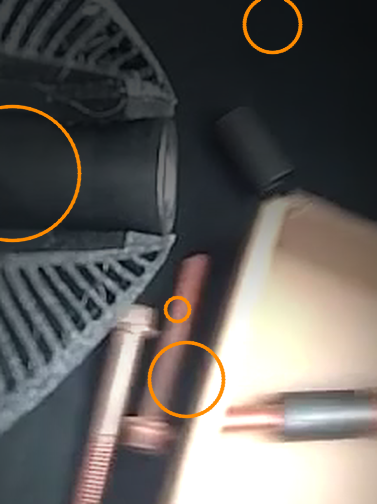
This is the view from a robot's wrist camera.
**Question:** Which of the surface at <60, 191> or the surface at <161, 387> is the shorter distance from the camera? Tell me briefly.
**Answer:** It looks like the surface at <60, 191> is nearer.

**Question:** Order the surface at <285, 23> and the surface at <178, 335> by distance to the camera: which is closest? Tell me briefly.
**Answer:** The nearer one is the surface at <178, 335>.

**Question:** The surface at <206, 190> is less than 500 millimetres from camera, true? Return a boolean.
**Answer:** true

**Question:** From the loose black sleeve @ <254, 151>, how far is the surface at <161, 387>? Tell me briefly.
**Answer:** Straight line: 102 millimetres.

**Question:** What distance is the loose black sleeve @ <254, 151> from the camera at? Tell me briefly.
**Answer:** It's 328 millimetres away.

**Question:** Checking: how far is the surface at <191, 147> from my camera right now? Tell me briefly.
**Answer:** It's about 334 millimetres away.

